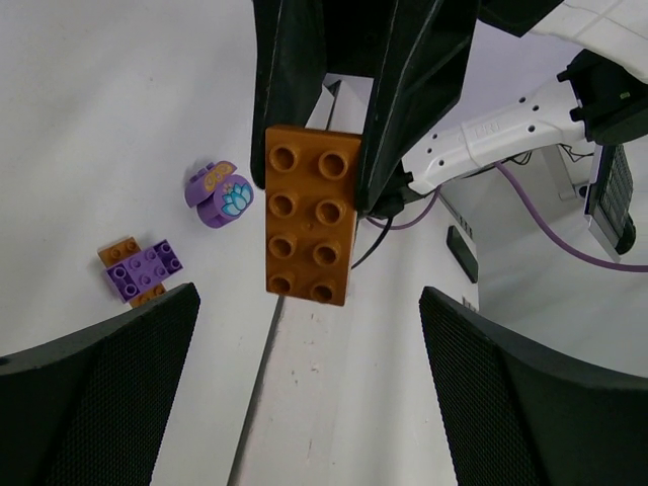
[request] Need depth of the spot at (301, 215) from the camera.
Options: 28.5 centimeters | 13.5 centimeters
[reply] 13.5 centimeters
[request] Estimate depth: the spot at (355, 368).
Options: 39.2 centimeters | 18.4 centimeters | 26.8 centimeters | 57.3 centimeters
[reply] 57.3 centimeters
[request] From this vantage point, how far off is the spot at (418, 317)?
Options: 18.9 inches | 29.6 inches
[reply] 29.6 inches
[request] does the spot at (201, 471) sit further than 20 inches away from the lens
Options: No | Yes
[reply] No
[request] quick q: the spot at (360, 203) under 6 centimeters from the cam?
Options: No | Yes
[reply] No
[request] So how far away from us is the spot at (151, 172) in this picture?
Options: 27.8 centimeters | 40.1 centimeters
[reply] 40.1 centimeters
